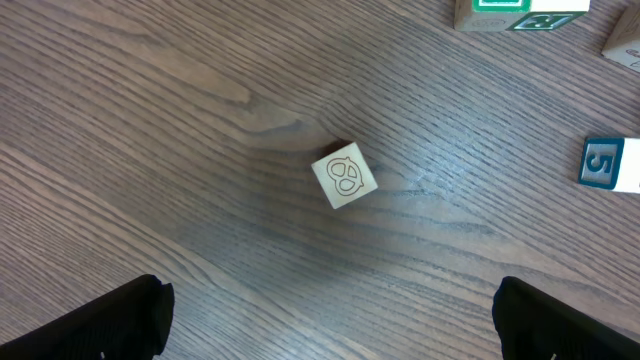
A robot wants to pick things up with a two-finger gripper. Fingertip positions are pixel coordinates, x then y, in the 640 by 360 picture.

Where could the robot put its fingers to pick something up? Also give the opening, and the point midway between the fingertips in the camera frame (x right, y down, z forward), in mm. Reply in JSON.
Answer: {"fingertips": [[309, 190], [380, 155]], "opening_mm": 52, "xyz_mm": [15, -5, 213]}

